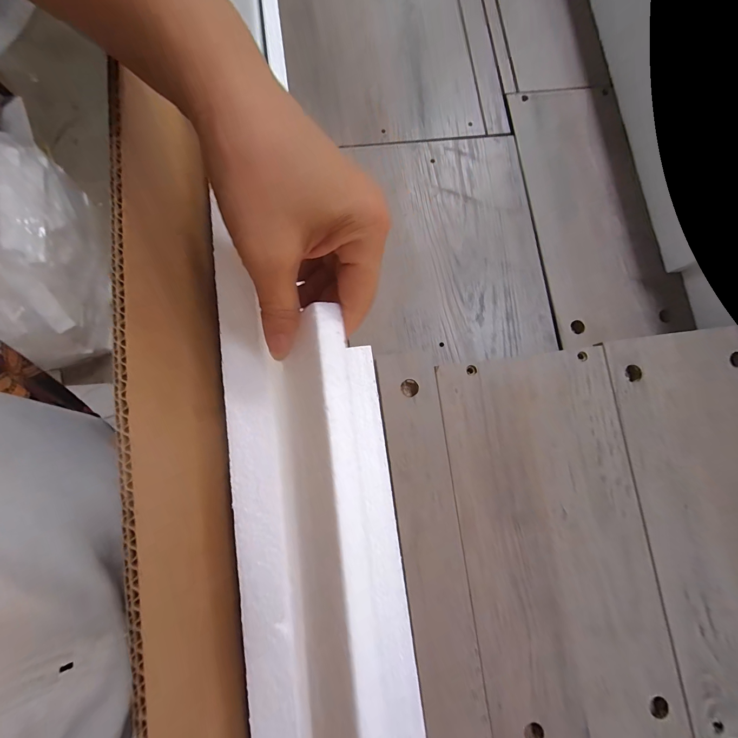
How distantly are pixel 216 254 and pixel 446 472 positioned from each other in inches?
8.80

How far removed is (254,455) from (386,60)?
43.9cm

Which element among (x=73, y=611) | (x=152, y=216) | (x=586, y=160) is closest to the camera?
(x=73, y=611)

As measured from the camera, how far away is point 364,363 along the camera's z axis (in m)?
0.265

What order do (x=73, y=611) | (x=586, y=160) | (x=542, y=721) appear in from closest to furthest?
(x=73, y=611) → (x=542, y=721) → (x=586, y=160)

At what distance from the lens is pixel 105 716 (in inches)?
6.11

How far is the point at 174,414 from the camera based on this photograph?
170mm

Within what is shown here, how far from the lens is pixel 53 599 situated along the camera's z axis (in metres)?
0.138

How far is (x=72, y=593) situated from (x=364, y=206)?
0.688 feet

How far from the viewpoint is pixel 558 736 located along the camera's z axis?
23.4cm

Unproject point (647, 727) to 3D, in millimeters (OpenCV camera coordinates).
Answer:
(201, 260, 239)

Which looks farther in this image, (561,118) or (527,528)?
(561,118)

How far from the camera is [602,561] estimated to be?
0.833 feet

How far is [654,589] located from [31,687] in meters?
0.381

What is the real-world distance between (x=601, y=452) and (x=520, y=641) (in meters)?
0.157

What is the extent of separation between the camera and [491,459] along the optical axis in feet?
0.847

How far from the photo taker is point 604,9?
62.8 cm

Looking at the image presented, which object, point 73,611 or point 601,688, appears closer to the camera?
point 73,611

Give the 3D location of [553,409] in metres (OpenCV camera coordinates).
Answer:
(0.149, 0.032, 0.265)

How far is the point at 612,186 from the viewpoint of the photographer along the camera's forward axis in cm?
36.0

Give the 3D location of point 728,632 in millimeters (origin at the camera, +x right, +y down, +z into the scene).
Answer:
(272, 199, 250)

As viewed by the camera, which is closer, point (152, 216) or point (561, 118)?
point (152, 216)

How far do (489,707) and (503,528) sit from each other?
0.121 meters
